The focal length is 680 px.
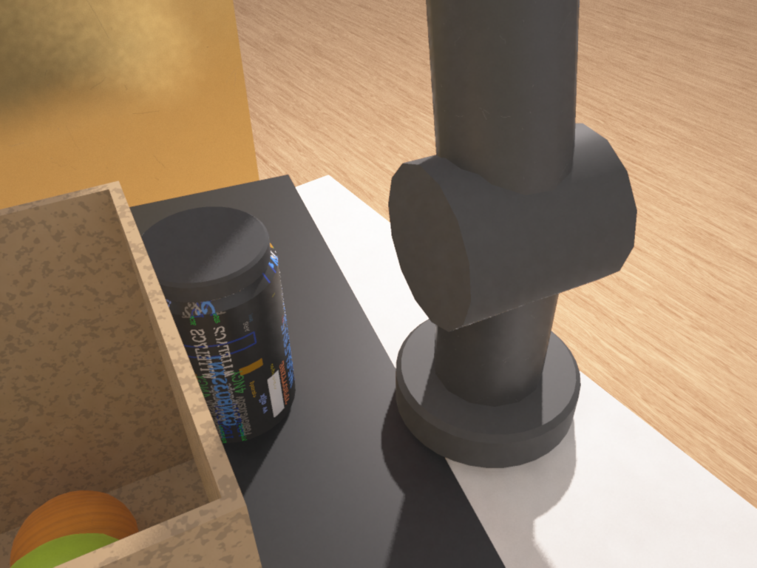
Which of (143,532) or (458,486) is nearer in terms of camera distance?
(143,532)

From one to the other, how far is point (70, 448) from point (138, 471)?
53 mm

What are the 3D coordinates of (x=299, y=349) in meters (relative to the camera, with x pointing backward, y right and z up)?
(-0.550, -0.064, -0.053)

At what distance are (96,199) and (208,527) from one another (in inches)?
7.65

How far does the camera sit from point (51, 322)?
0.355 m

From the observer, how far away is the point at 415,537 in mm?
423

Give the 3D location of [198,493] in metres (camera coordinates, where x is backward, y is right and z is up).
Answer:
(-0.446, -0.118, -0.138)

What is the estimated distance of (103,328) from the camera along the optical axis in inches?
14.62

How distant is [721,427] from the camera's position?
150.8cm

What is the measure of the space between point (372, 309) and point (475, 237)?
25.0 cm

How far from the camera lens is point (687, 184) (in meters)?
2.276

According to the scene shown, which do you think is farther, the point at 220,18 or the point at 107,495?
the point at 220,18

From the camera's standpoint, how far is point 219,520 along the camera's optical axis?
7.61 inches

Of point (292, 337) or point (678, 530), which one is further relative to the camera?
point (292, 337)

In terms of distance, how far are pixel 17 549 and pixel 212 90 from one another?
24.97 inches

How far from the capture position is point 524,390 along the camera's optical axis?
0.456m

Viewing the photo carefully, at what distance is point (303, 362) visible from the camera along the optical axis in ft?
1.768
